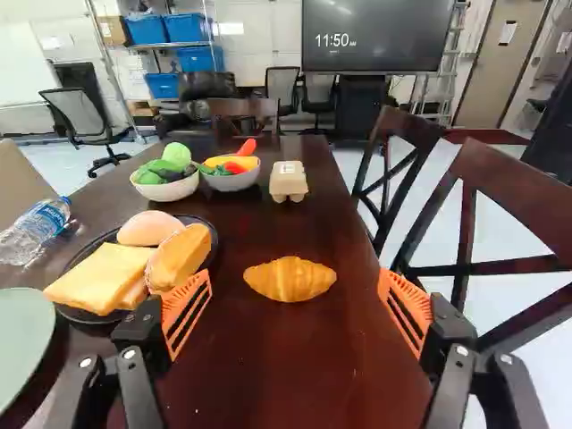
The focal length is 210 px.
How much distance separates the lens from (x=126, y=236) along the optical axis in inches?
15.29

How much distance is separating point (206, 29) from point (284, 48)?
118.7cm

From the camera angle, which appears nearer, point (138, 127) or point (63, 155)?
point (63, 155)

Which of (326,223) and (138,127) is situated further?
(138,127)

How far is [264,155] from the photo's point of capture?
858mm

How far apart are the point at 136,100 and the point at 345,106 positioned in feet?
10.307

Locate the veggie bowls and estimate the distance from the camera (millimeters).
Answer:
(167, 189), 520 millimeters

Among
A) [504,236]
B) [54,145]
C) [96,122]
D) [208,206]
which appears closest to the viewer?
[208,206]

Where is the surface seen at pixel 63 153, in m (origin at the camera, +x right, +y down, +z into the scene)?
(-3.446, -1.040, 3.106)

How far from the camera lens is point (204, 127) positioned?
8.134ft

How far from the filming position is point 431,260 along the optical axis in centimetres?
135.3

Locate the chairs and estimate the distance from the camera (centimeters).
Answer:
(517, 189), 37.5 centimeters

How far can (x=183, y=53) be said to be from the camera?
8.602 feet

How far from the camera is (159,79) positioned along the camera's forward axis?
2.964m

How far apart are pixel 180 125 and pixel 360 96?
2.304 metres

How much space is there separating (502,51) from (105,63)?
641.2 centimetres

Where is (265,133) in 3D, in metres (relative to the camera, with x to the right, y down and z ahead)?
(-0.152, -0.471, 1.127)

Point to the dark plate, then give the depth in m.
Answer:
(80,314), 0.295 m

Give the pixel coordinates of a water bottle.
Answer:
[37, 229]

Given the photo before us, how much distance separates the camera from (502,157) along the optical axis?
0.410m

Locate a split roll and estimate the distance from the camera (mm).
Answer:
[179, 257], 327 mm

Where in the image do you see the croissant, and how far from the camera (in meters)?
[290,280], 0.311 meters

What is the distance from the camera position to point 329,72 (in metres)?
2.782
